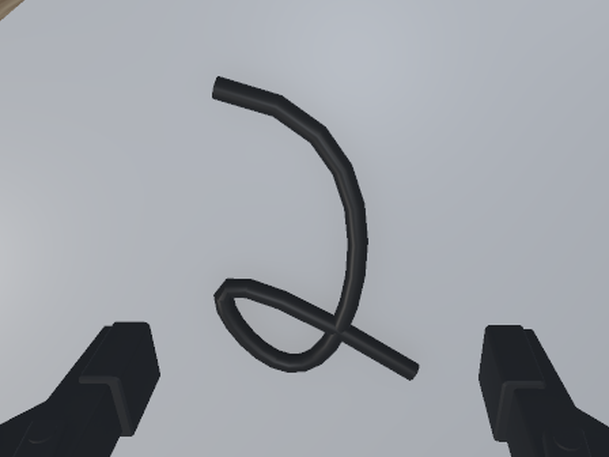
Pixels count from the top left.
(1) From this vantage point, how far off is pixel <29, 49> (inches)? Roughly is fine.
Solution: The depth is 7 in.
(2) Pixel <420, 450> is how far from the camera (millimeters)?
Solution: Estimated at 203 mm.
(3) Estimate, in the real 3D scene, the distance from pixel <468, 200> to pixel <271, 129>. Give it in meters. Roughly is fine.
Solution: Just about 0.06 m.
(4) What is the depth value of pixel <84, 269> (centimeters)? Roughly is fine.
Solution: The camera is 19 cm from pixel <84, 269>.
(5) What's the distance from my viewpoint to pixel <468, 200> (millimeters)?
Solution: 169 mm or so.
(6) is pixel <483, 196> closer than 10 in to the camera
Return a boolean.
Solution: true
